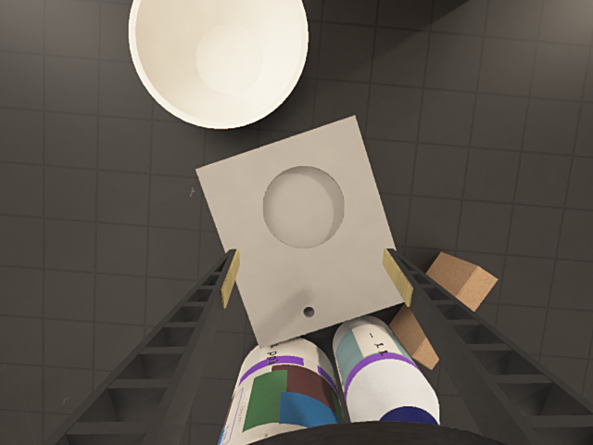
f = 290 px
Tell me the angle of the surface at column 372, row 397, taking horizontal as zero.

around 65 deg

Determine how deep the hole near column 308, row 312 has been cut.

around 9 millimetres

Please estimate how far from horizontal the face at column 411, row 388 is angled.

around 65 deg

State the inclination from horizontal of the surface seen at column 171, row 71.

around 45 deg

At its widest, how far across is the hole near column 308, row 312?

around 7 millimetres

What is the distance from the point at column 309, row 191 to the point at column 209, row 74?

around 98 millimetres

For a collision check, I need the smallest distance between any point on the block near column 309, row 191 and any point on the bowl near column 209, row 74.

around 14 millimetres

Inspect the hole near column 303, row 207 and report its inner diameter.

around 48 millimetres

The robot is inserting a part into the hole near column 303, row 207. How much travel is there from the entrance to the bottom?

around 4 millimetres

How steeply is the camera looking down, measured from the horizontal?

around 85 deg

